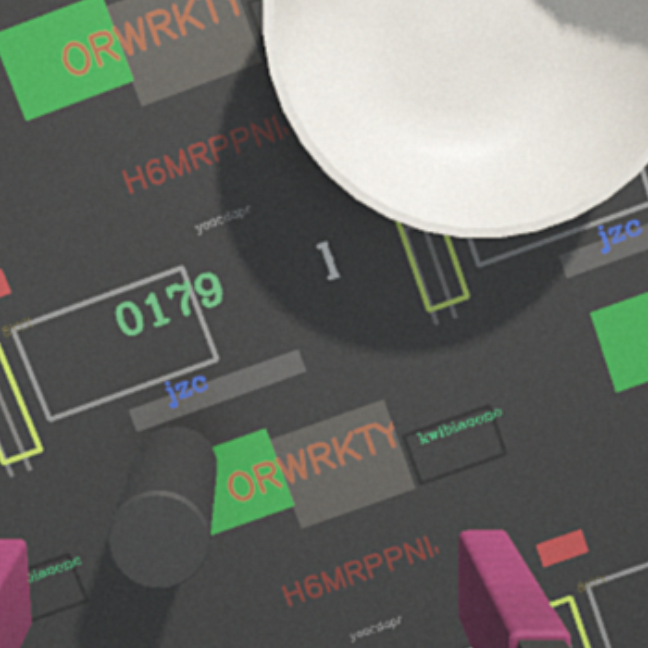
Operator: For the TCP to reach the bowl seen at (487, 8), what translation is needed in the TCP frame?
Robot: Right 8.4 cm, then up 12.7 cm, then forward 13.6 cm.
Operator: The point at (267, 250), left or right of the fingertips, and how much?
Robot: Right 0.6 cm.
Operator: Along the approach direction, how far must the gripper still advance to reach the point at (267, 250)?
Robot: 13.8 cm.
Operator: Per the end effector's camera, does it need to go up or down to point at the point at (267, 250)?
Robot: Up.
